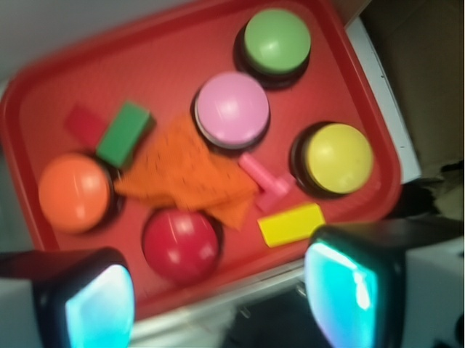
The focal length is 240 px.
How wide do my fingers need to spread to hold the pink button at (232,110) (inches)? Tell me briefly.
Answer: Around 2.9 in across.
Which is nearer to us in this shot, the pink button at (232,110) or the red tray? Tell me briefly.
Answer: Should be the pink button.
Where along the depth axis is the yellow button at (339,158), counting from the camera (inches)? Tell me briefly.
Answer: Its depth is about 9.3 in.
Can you tell how far the yellow tile is from the camera (inches)? Tell me briefly.
Answer: 9.9 in or so.
